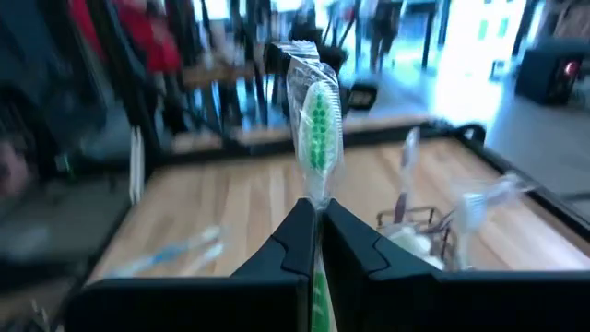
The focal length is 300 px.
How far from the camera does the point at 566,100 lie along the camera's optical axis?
274.9 centimetres

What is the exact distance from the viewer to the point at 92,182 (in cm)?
70.1

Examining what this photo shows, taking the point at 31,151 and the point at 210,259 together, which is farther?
the point at 31,151

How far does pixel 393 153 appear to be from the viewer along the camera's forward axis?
2.224ft

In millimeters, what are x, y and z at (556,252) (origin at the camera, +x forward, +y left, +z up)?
(406, -359, -122)

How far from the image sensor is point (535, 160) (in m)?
2.01

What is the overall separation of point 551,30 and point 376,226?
12.824ft

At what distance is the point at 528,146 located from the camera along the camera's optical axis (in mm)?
2175

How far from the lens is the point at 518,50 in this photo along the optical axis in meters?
3.62

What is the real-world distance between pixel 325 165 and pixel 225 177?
1.895 ft

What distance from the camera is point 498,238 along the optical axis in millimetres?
436

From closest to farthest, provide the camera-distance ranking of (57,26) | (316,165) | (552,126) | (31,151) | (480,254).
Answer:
(316,165) → (480,254) → (31,151) → (552,126) → (57,26)

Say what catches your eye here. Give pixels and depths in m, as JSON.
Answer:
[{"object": "wrapped green-bristled toothbrush", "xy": [317, 120], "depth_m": 0.105}]

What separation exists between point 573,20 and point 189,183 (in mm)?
3878

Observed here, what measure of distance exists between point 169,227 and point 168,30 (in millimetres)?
1562

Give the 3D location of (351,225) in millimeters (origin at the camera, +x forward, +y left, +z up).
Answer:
(82, -16, -17)

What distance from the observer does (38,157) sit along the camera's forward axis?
0.67 metres

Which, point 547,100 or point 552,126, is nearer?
point 552,126
